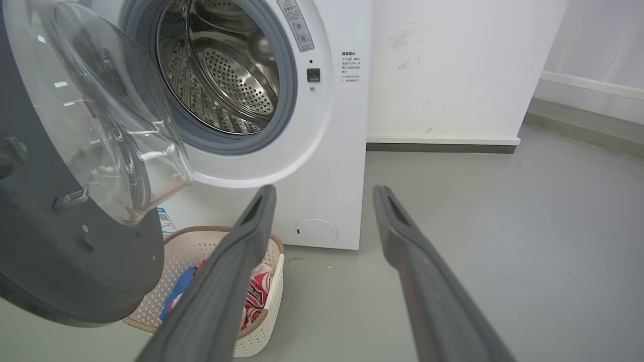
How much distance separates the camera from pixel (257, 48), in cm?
76.9
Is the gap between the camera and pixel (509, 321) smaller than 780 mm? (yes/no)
Yes
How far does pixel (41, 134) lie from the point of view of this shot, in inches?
6.5
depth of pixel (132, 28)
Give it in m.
0.429
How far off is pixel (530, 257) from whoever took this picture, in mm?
653
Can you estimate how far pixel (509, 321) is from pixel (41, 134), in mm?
793
